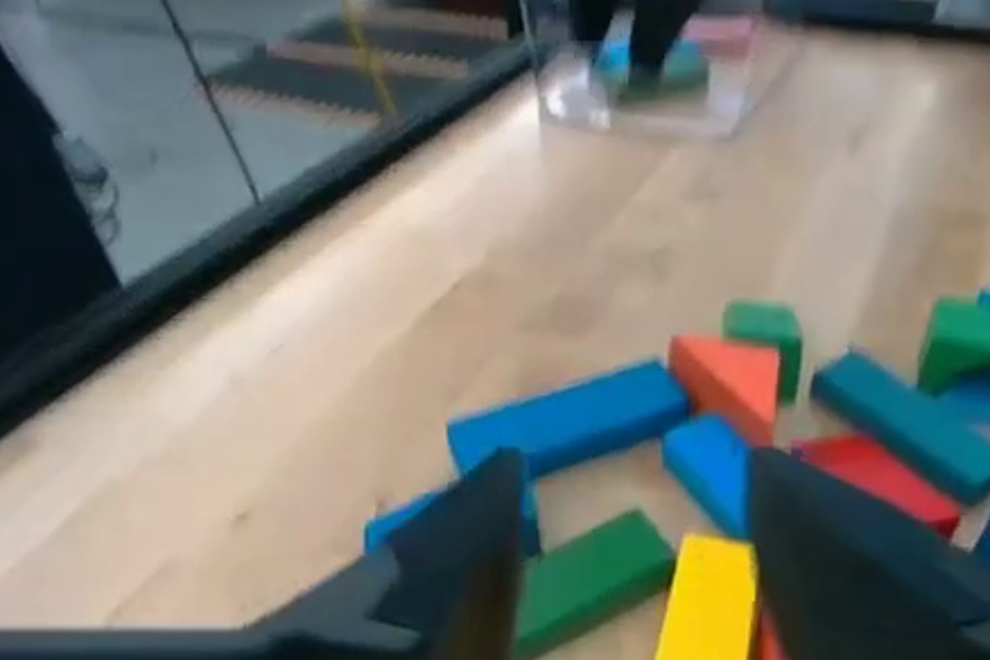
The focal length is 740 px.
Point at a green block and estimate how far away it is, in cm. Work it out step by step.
Pixel: (609, 568)
Edge pixels: (560, 545), (599, 622)
Span in pixels = sqrt((599 - 560)^2 + (622 - 545)^2) = 86 px
Real span ≈ 2.5 cm
Distance = focal length * real span / span in pixels = 740 * 2.5 / 86 = 21.5 cm
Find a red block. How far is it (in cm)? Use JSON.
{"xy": [850, 457], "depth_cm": 25.8}
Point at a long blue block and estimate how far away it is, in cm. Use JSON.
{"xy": [966, 462], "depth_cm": 24.9}
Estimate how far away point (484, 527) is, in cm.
8.0
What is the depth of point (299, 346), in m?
0.34
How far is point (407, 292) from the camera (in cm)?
36.4
